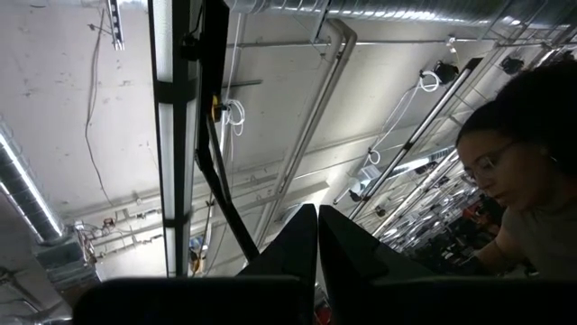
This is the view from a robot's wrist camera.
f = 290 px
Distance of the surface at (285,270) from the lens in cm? around 5.9 cm
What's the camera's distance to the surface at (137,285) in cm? around 3.3 cm
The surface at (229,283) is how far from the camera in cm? around 3.4 cm
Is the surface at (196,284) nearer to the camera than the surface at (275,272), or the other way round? the surface at (196,284)
